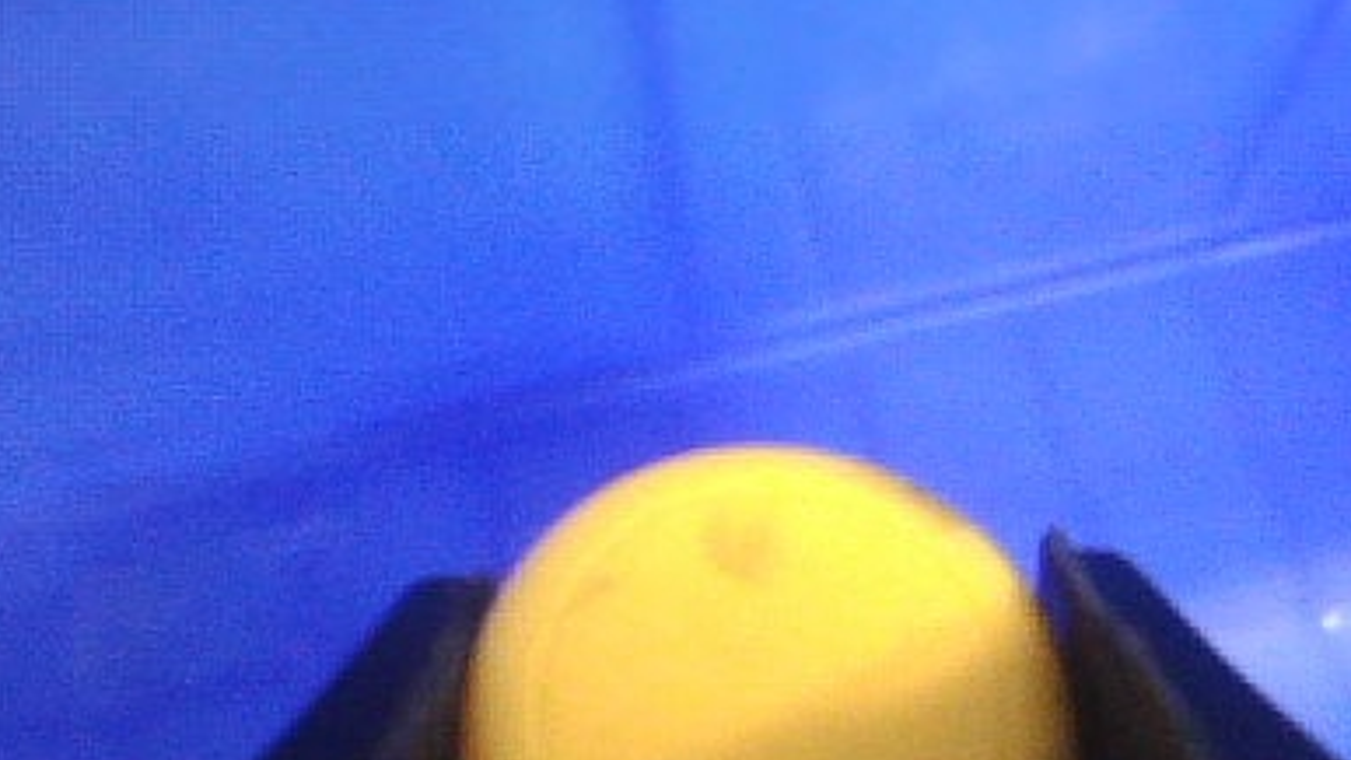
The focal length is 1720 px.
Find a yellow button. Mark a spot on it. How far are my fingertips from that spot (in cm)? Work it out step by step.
Where the fingertips would meet: pixel (779, 695), depth ≈ 11.7 cm
Yellow button: pixel (771, 726), depth ≈ 10.1 cm
Ahead = object depth - fingertip depth = 10.1 - 11.7 = -1.6 cm
Right of the fingertips ≈ -0.1 cm
Down from the fingertips ≈ -0.3 cm
Distance = √(ahead² + right² + down²) = √((-1.6)² + (-0.1)² + (-0.3)²) = 1.6 cm
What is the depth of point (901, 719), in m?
0.101
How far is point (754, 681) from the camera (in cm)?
10.2
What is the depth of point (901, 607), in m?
0.105
